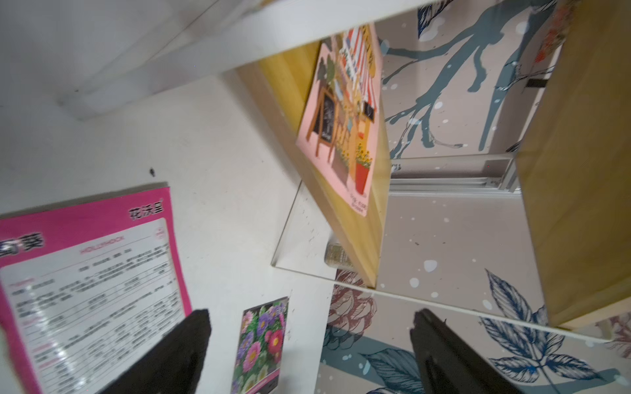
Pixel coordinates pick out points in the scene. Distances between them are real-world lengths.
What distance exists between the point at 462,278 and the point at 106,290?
0.677 metres

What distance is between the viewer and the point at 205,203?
0.246 meters

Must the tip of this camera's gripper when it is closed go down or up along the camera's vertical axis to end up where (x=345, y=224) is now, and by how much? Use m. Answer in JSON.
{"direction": "up", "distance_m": 0.028}

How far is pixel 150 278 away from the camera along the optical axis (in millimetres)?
197

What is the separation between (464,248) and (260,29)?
2.279 ft

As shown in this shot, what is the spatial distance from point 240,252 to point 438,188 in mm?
620

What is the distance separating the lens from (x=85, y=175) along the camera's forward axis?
0.158 m

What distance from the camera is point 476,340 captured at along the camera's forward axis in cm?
49.6

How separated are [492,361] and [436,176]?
0.450 metres

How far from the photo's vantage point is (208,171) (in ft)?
0.816

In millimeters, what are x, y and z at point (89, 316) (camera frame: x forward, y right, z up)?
(161, -162, -85)

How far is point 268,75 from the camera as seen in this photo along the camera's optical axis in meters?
0.087

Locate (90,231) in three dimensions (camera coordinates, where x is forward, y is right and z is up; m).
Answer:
(0.160, -0.160, -0.027)

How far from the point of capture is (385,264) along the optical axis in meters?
0.648

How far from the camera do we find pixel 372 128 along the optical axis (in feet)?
0.719

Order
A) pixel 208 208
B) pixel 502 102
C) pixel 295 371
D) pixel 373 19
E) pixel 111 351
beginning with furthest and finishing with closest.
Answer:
1. pixel 502 102
2. pixel 295 371
3. pixel 208 208
4. pixel 111 351
5. pixel 373 19

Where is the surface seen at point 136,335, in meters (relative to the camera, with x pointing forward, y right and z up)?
(0.187, -0.148, -0.113)

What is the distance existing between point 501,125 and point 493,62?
0.159 metres

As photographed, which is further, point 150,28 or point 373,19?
point 150,28

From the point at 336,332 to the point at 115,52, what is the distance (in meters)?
0.683

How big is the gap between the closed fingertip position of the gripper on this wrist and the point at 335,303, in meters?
0.617

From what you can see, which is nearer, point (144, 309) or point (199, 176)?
point (144, 309)

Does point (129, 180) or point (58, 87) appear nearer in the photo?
point (58, 87)

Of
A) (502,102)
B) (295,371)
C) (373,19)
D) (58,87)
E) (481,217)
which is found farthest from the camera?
(481,217)

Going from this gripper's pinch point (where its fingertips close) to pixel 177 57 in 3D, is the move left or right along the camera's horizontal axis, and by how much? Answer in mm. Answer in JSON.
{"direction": "left", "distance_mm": 51}

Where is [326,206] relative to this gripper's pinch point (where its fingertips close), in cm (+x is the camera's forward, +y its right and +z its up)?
(5.1, 1.0, 4.2)

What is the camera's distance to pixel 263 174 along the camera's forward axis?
33.2 cm
